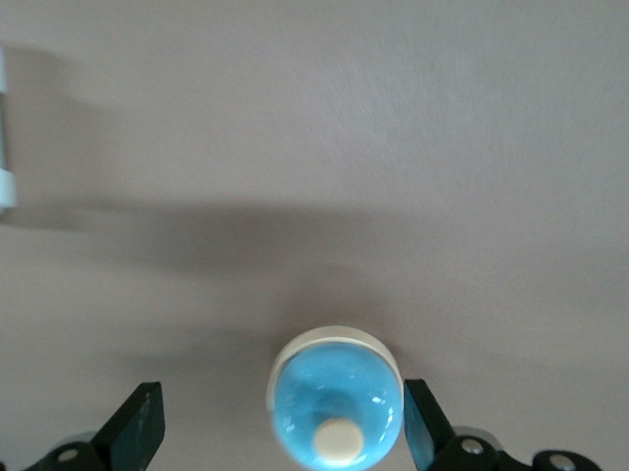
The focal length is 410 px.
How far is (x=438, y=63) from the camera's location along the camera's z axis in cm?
17.2

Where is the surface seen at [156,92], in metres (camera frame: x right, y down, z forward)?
(-0.069, -0.063, 0.178)

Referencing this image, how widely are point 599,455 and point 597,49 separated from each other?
0.628 ft

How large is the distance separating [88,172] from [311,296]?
0.117m

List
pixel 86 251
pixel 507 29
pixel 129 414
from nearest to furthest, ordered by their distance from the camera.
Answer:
1. pixel 129 414
2. pixel 507 29
3. pixel 86 251

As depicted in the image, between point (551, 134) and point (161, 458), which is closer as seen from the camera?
point (551, 134)

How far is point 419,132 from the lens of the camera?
177mm

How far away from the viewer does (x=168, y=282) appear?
0.193 m

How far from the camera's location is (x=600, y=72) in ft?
0.563

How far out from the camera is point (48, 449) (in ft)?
0.692

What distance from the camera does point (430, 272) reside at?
189 millimetres

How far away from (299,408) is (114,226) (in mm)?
117

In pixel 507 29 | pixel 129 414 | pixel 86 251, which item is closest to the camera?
pixel 129 414

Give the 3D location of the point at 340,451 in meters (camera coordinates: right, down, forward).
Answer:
(0.011, 0.088, 0.165)

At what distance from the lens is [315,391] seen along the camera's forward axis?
0.547 ft

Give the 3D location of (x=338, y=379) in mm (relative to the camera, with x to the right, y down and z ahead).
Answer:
(10, 59, 168)

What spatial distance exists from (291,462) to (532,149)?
190mm

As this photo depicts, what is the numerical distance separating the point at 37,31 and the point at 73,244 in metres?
0.094

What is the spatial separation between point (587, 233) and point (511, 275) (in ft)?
0.123

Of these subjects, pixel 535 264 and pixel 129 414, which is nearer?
pixel 129 414

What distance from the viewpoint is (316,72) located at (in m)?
0.174

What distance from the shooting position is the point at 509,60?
17.1 centimetres

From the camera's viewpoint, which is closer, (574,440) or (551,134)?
(551,134)
